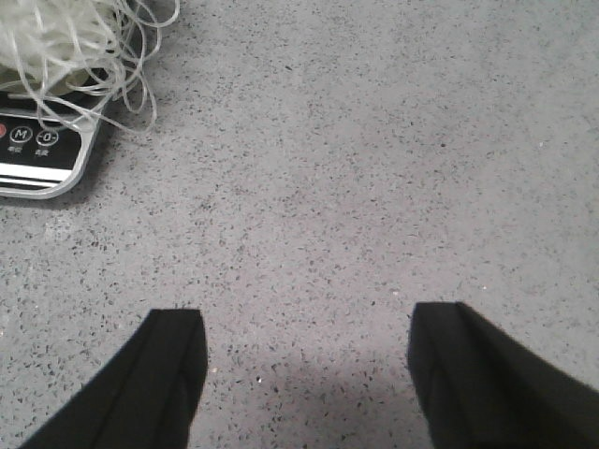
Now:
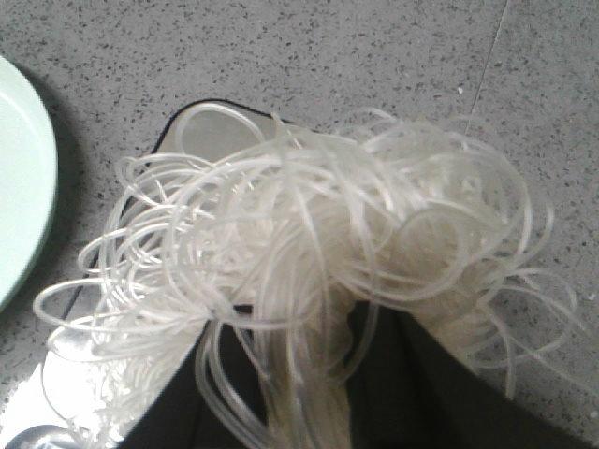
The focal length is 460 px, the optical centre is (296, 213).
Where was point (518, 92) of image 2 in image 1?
out of view
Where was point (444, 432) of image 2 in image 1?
on the gripper
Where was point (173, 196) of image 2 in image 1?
out of view
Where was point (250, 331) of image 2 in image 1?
out of view
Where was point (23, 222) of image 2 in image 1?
out of view
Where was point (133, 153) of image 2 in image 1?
out of view
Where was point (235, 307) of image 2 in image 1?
out of view
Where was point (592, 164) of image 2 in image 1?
out of view
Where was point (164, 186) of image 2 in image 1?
out of view
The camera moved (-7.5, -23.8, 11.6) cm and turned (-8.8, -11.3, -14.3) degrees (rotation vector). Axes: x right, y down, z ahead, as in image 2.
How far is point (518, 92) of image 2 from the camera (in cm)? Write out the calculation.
In image 1: out of view, so can't triangulate
Estimated depth ~ 26.4 cm
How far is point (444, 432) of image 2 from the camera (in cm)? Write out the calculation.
In image 1: it moves with the camera, so can't triangulate
Estimated depth ~ 7.4 cm
